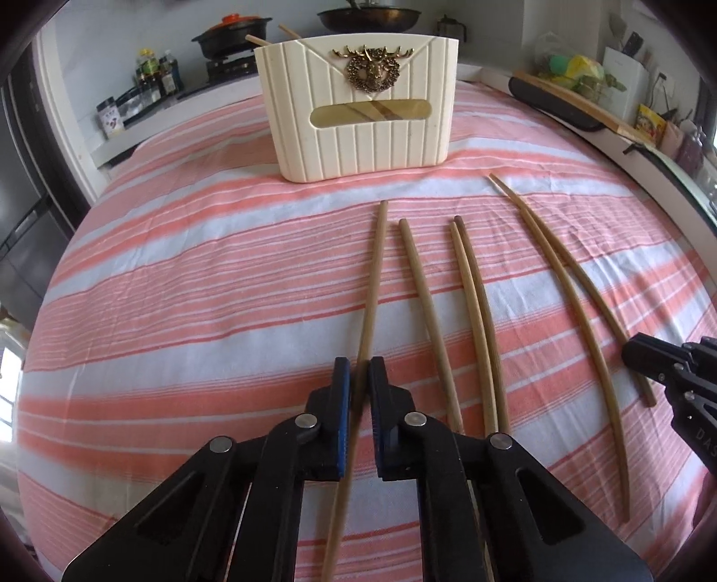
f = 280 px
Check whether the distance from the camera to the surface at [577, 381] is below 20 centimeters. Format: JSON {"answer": true}
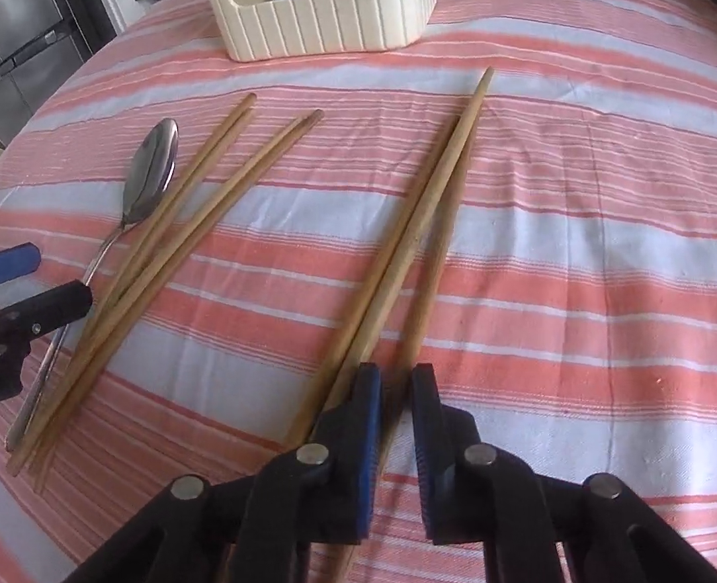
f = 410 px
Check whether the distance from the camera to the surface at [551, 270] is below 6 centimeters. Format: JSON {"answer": false}
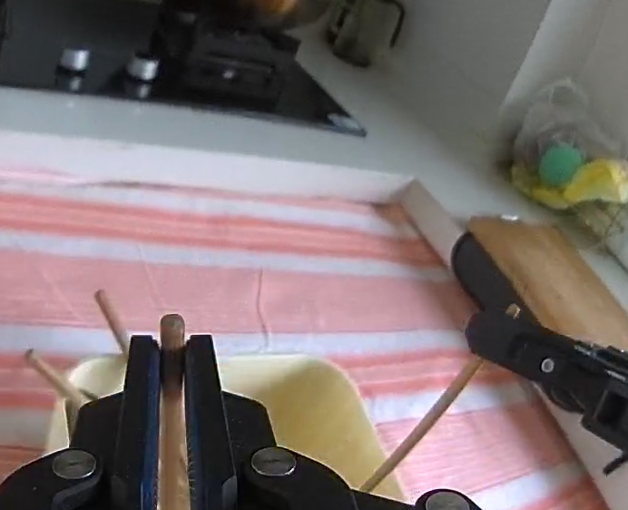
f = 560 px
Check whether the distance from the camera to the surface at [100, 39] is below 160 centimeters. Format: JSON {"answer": true}
